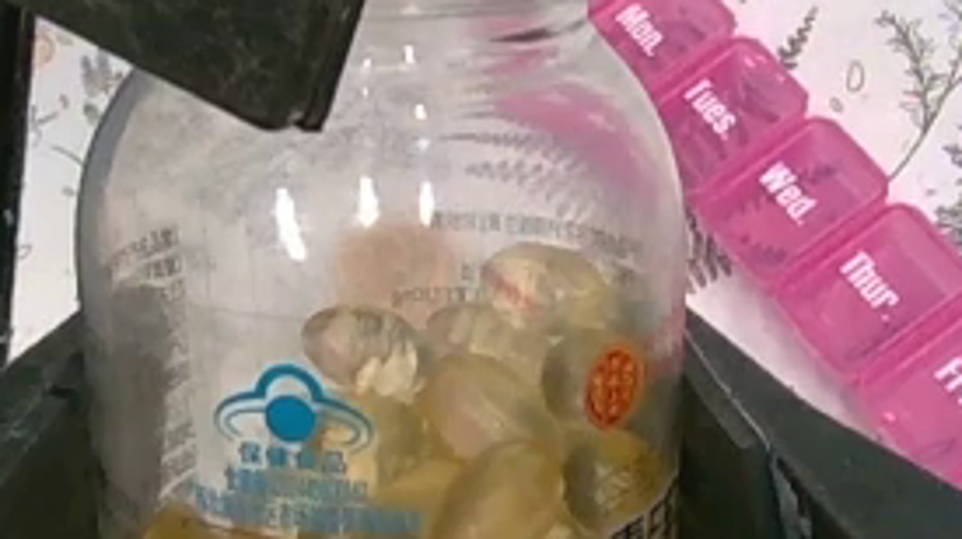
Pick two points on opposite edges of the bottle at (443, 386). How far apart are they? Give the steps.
Actual size ≈ 4.6 cm
Edge pixels: (92, 386), (673, 386)
Size in the image = 673 − 92 = 581 px
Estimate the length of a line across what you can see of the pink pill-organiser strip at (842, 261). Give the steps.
Actual size ≈ 3.6 cm
Edge pixels: (787, 315), (901, 206)
Size in the image = √((901 − 787)² + (315 − 206)²) = 158 px
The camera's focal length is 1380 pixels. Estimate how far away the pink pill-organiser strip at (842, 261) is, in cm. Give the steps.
Depth = focal length × actual size ÷ size in the image = 1380 × 3.6 ÷ 158 = 31.4 cm
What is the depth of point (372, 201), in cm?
9.7
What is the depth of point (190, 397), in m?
0.101
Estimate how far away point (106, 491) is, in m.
0.112
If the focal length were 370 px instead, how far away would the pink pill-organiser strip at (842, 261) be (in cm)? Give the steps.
Depth = focal length × actual size ÷ size in the image = 370 × 3.6 ÷ 158 = 8.4 cm
